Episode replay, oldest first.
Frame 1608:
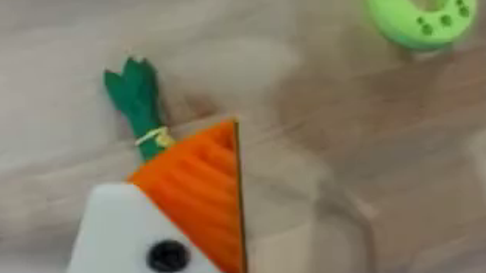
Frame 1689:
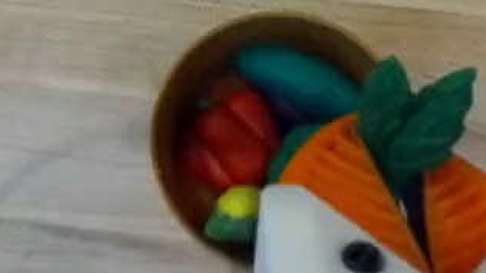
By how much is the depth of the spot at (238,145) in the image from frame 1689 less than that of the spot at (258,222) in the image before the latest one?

69 mm

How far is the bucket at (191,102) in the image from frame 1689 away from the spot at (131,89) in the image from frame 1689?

75 mm

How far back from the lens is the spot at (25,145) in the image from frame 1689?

393 mm

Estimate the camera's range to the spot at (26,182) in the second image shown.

389 mm

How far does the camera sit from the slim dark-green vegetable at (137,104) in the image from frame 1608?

368 mm

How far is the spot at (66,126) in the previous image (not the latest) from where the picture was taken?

376 mm

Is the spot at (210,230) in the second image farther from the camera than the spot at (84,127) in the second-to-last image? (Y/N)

N

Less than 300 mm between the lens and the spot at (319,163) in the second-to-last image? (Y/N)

N

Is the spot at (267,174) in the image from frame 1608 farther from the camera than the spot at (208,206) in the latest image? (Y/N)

Y

